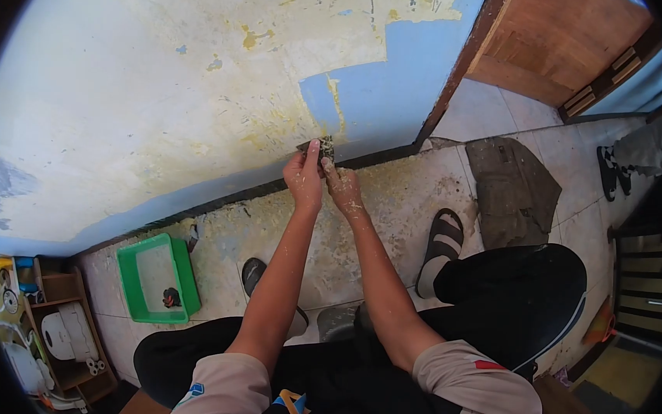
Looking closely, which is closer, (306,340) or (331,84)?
(331,84)

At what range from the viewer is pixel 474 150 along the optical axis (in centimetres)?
68.2

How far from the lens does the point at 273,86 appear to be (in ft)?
0.86

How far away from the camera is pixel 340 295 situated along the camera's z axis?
0.69 metres

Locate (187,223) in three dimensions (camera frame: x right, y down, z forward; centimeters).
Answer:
(-54.2, 6.5, 78.2)

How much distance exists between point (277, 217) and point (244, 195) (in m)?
0.12

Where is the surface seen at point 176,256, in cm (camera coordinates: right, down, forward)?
(-50.6, 16.2, 64.8)

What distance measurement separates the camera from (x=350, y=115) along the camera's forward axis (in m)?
0.39

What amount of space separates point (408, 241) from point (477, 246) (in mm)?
239

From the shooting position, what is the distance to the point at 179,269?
0.64 m

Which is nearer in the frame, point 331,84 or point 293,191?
point 331,84

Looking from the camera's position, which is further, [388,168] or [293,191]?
[388,168]

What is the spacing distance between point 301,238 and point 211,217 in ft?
1.62

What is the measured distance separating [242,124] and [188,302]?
62.4cm

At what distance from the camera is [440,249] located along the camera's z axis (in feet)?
1.99

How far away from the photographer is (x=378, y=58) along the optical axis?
0.25 m

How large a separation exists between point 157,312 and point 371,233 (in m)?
0.95

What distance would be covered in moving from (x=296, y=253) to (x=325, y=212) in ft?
1.04

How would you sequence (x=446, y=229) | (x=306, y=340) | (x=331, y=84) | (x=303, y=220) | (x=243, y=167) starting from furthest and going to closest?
(x=306, y=340) > (x=446, y=229) > (x=243, y=167) > (x=303, y=220) > (x=331, y=84)

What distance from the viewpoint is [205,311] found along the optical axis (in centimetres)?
72.2

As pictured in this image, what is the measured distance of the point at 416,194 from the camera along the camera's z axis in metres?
0.69

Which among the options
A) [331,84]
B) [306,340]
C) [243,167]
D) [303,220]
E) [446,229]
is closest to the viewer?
[331,84]

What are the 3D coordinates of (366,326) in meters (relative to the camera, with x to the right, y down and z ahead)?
(0.076, 0.260, 0.466)
